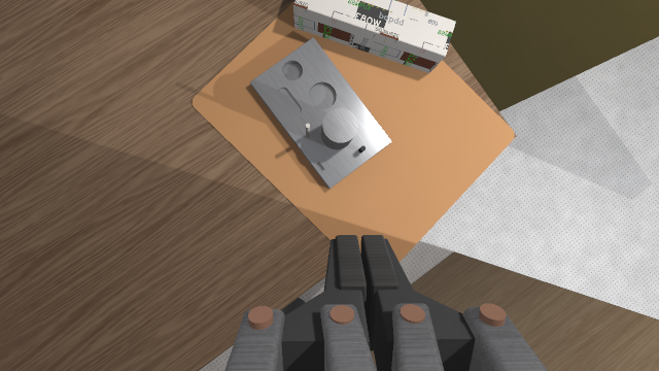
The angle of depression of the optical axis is 85°.
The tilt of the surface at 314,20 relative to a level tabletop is 90°.
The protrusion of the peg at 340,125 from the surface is 2 inches.
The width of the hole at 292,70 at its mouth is 1 inch.
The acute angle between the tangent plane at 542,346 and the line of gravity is 0°.
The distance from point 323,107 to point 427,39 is 6 inches.
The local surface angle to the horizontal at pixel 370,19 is 0°.
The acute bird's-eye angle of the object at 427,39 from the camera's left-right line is 17°.
